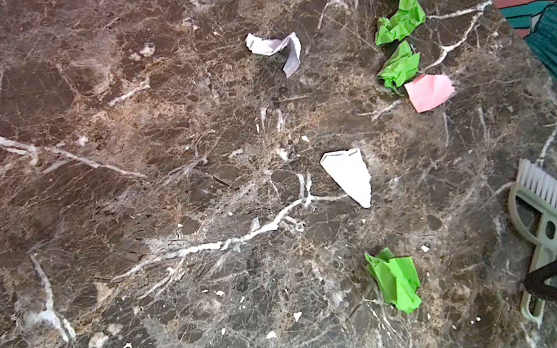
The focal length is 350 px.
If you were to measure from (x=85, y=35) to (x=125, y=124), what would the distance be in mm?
97

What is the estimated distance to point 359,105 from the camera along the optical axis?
0.405m

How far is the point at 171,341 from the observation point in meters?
0.264

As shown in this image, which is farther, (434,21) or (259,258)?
(434,21)

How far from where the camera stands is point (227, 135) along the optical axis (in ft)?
1.136

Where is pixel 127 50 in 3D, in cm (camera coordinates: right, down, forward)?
(-14.9, -11.1, 35.0)

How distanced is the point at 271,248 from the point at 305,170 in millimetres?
84

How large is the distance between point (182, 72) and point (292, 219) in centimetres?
17.5

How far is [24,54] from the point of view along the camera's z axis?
1.047ft

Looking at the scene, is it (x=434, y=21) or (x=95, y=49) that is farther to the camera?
(x=434, y=21)

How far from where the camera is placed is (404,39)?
46.1 cm

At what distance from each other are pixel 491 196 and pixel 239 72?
30.1 cm

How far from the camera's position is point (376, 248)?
1.137ft

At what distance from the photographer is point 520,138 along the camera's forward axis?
17.87 inches

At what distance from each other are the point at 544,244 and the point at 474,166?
107mm

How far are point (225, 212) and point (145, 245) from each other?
0.075 metres

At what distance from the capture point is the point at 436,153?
41.1cm

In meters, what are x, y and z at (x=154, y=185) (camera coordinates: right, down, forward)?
(-0.111, 0.010, 0.308)

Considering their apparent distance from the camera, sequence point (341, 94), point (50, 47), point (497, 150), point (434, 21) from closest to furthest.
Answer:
point (50, 47) < point (341, 94) < point (497, 150) < point (434, 21)

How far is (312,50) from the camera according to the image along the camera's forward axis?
0.416 metres

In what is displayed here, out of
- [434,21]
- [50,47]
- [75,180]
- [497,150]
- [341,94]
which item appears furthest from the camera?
[434,21]

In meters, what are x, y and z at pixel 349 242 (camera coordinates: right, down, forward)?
(0.067, 0.062, 0.340)

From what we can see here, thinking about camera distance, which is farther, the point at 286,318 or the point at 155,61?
the point at 155,61
